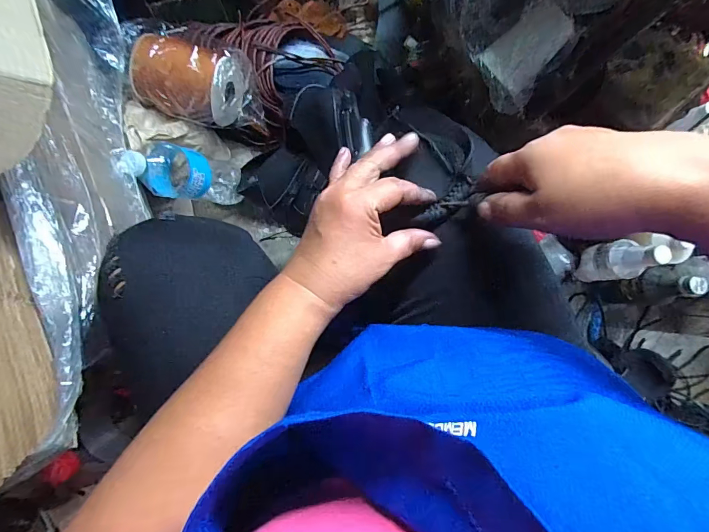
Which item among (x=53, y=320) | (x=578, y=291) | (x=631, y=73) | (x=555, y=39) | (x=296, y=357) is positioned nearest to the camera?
(x=296, y=357)

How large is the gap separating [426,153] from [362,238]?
0.341ft

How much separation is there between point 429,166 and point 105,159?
0.387 meters

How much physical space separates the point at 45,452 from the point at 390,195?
1.063 feet

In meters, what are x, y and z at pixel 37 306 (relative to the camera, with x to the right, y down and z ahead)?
(-0.255, 0.033, 0.307)

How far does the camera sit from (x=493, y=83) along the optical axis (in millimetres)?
445

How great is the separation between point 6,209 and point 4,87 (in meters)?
0.112

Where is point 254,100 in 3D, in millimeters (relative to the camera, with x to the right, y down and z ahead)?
(-175, -290, 668)

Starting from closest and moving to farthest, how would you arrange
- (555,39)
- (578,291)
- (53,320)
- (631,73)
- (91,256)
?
1. (53,320)
2. (91,256)
3. (555,39)
4. (631,73)
5. (578,291)

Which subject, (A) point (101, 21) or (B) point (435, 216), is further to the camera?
(A) point (101, 21)

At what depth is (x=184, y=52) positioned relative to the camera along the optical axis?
56.0 centimetres

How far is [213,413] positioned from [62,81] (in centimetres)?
42.8

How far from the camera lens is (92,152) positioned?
44.0 cm

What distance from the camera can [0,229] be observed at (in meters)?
0.302

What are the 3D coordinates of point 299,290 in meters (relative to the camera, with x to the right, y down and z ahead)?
(-0.038, 0.017, 0.265)

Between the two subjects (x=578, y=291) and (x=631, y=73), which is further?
(x=578, y=291)

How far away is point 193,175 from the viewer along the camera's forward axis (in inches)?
22.30

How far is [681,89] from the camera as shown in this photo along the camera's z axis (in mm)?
448

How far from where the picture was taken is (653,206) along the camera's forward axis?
0.608 ft

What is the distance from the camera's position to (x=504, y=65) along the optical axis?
43.1 cm

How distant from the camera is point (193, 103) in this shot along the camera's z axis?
58.1 centimetres

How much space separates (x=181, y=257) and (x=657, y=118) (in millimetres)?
545

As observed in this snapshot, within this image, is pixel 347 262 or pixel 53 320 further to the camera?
pixel 53 320
